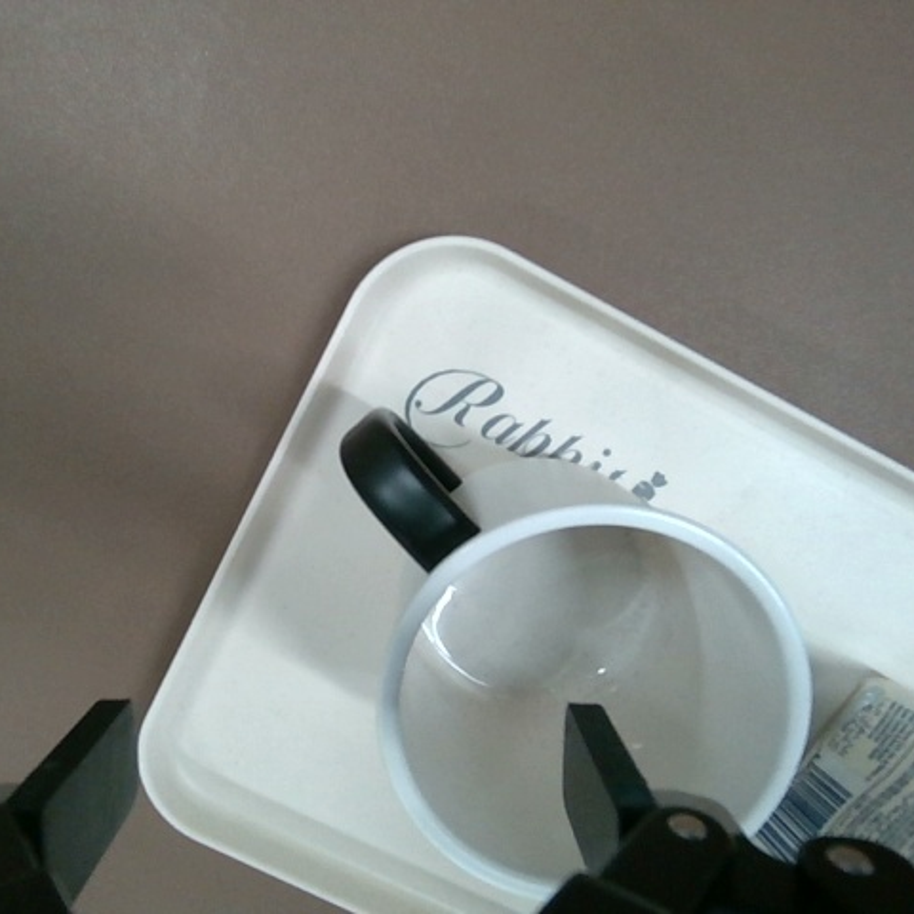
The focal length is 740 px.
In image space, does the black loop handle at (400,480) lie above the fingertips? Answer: yep
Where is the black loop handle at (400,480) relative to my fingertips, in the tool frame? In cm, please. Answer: 1.1 cm right; 5.8 cm up; 1.0 cm forward
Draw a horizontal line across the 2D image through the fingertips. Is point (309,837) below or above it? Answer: below
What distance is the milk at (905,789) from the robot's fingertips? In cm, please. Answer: 17.3 cm
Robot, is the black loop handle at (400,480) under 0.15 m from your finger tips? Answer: yep
